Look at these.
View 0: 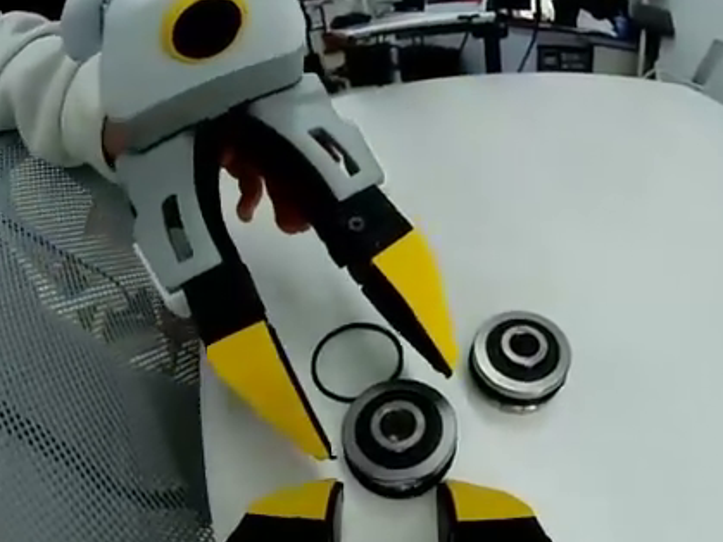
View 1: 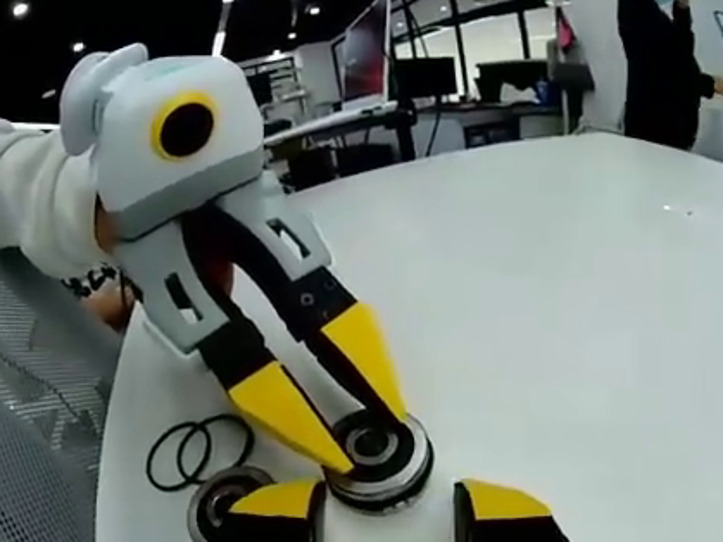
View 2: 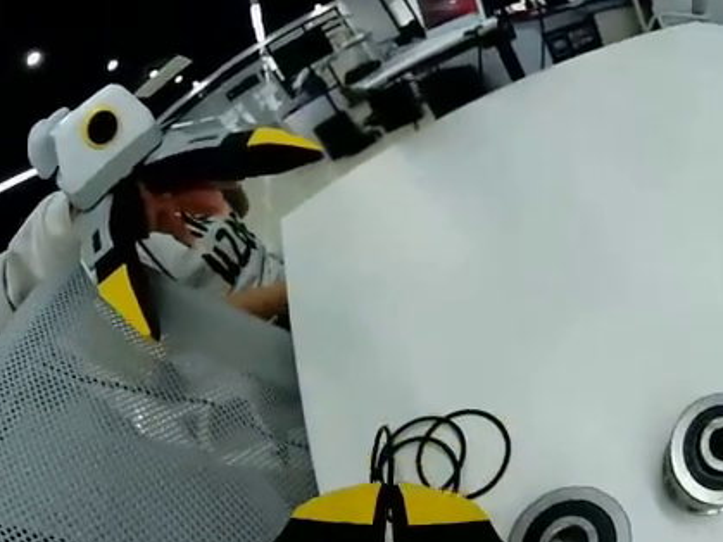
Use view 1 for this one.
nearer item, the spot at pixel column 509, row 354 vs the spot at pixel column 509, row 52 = the spot at pixel column 509, row 354
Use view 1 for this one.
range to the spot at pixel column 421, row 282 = 26.2cm
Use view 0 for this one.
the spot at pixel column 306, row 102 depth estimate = 13.2cm
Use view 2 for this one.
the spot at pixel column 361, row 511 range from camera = 7.9cm
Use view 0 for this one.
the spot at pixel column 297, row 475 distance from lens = 12.8cm
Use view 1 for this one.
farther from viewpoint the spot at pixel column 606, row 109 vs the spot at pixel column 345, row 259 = the spot at pixel column 606, row 109
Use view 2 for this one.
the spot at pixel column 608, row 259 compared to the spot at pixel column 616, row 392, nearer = the spot at pixel column 616, row 392
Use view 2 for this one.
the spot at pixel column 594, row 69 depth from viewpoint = 42.4cm
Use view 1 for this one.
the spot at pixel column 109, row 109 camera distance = 9.7cm
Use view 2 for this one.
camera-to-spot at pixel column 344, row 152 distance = 329.6cm
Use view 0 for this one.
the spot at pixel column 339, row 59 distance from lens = 298.7cm
